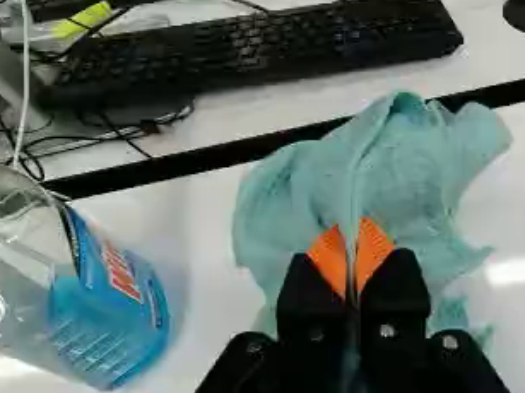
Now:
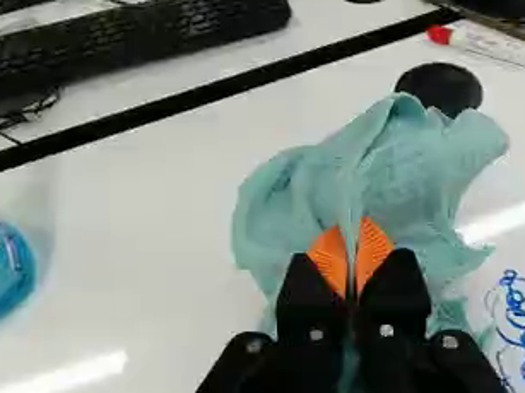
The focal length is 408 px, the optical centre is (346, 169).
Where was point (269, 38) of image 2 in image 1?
[431, 66]
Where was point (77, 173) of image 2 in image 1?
[215, 203]
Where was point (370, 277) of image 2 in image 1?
on the gripper
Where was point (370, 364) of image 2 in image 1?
on the gripper
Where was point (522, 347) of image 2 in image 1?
out of view
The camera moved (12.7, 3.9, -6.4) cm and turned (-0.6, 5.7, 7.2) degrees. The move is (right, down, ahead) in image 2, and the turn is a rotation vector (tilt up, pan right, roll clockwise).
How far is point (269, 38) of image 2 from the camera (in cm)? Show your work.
Same point in image 1: (431, 66)
Lens distortion: small
With the camera's turn undone = (431, 66) rotated by (0.6, -5.7, -7.2) degrees = (376, 56)
Shift in x = 376 - 269 = 107 px
Pixels from centre = 376 - 346 = 30 px
Depth = (focal length * move right - pixels from centre * move ahead) / shift = (408 * 12.7 - 30 * (-6.4)) / 107 = (5181.6 - (-192)) / 107 = 5373.6 / 107 = 50.2 cm
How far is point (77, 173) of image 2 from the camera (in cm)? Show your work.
Same point in image 1: (215, 203)
Lens distortion: small
With the camera's turn undone = (215, 203) rotated by (0.6, -5.7, -7.2) degrees = (174, 219)
Shift in x = 174 - 77 = 97 px
Pixels from centre = 174 - 346 = -172 px
Depth = (focal length * move right - pixels from centre * move ahead) / shift = (408 * 12.7 - (-172) * (-6.4)) / 97 = (5181.6 - 1100.8) / 97 = 4080.8 / 97 = 42.1 cm
